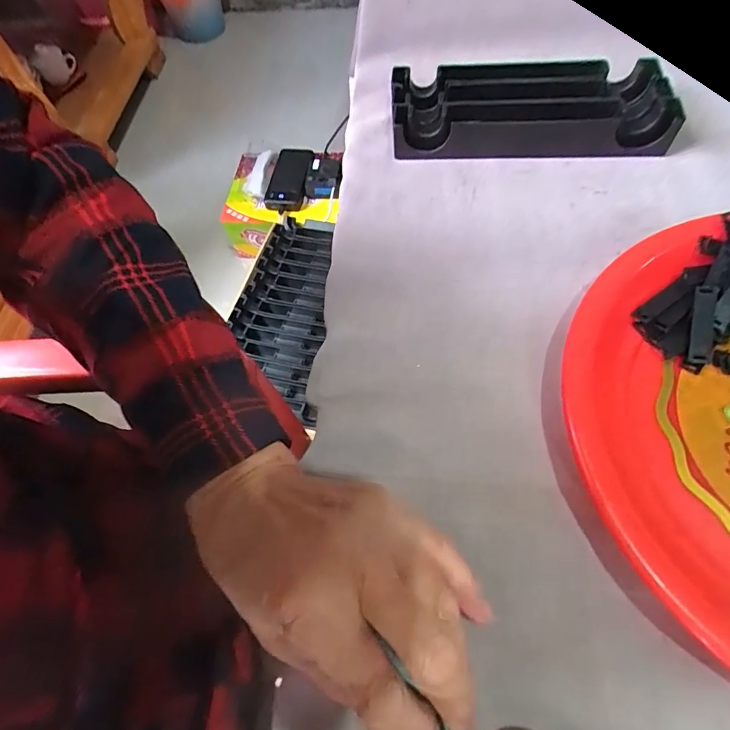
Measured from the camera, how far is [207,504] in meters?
0.202

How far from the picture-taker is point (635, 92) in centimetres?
35.1

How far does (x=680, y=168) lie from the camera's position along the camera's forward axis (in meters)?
0.325

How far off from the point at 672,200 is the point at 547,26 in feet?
0.928

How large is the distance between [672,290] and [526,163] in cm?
14.7

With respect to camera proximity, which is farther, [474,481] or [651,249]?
[651,249]

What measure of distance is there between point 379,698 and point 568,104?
14.59 inches

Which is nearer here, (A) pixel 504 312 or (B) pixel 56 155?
(B) pixel 56 155

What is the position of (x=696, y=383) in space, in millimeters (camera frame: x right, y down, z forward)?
(180, 10, 247)

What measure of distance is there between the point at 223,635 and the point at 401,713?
0.153 metres

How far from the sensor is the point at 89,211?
0.232 meters

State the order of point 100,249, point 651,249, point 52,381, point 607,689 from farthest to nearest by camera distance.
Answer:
point 52,381 > point 651,249 > point 100,249 > point 607,689

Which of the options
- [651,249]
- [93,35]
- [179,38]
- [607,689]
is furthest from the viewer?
[179,38]

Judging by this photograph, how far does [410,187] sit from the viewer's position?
1.146 ft

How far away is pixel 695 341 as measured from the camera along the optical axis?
25.5 cm

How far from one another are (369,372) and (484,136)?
20.1 cm

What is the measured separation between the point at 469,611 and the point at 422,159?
313 mm

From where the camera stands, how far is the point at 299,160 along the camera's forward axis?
989 mm

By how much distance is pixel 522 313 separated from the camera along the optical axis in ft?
0.936

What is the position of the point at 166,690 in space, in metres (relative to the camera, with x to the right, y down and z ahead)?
(-0.095, 0.156, 0.218)

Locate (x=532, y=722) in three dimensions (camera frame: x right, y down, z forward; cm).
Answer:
(6.8, 14.5, 18.4)

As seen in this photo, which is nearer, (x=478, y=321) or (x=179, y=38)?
(x=478, y=321)

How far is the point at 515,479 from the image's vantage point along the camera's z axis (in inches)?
9.19
